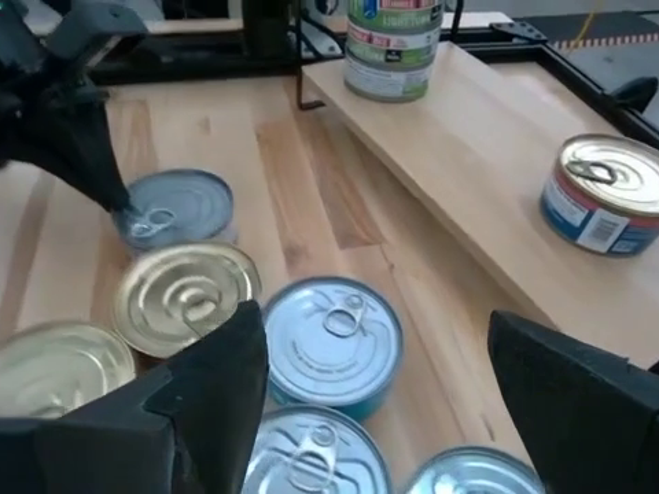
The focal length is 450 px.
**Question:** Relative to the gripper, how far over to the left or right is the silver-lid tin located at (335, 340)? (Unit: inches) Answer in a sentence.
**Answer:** The TCP must translate sideways to align with the silver-lid tin located at (335, 340), by 0.6 inches to the left.

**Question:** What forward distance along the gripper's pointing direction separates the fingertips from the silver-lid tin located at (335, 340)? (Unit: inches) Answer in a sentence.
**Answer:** In the pointing direction, the distance still to close between the jaws and the silver-lid tin located at (335, 340) is 5.0 inches.

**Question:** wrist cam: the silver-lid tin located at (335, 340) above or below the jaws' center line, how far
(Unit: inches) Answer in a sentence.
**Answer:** The gripper's vertical error to the silver-lid tin located at (335, 340), expressed in its own frame, is 3.3 inches down.

